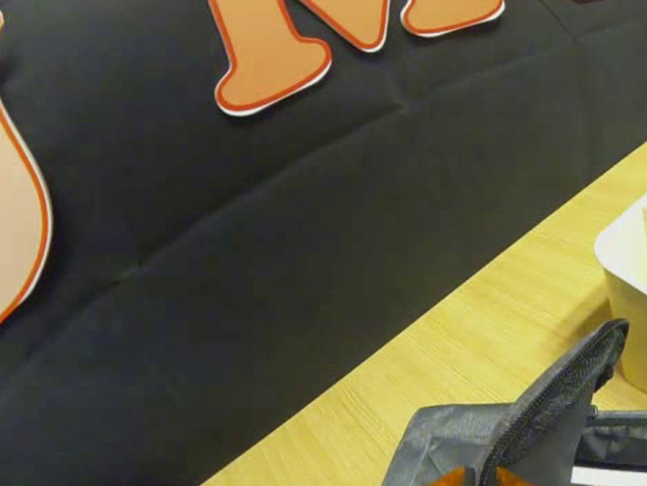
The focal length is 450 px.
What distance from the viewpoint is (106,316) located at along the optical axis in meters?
0.42

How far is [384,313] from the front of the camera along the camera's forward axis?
22.96 inches

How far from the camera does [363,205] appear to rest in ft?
1.65

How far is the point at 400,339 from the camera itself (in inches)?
23.68

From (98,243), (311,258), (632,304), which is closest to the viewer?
(632,304)

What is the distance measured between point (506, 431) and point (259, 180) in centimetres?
37.2

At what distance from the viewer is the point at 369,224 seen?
1.702 feet

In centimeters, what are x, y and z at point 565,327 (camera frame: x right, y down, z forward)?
(29.5, 11.7, 47.0)

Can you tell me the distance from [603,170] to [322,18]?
59.6 cm

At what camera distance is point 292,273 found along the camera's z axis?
1.645 ft

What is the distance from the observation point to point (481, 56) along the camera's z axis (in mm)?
481

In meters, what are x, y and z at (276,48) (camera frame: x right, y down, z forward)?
(-0.061, -0.214, 0.395)

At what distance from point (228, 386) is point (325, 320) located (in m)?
0.16

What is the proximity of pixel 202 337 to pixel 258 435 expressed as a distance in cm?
21.1

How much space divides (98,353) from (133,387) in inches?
2.68

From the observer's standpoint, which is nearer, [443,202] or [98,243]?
[98,243]

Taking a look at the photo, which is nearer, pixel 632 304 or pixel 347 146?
pixel 632 304

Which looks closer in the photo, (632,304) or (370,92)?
(632,304)

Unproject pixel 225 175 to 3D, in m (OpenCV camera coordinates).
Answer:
(-0.100, -0.076, 0.424)

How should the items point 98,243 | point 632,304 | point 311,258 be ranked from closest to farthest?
point 632,304 < point 98,243 < point 311,258

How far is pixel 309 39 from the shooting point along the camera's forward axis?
40.4 centimetres

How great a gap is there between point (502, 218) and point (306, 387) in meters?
0.40

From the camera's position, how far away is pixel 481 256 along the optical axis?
2.037ft
